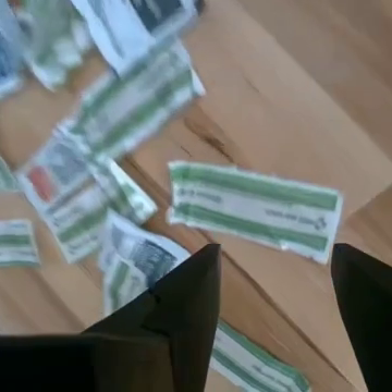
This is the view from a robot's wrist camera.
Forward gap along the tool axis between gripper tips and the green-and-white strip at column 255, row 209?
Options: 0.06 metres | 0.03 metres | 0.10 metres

0.06 metres

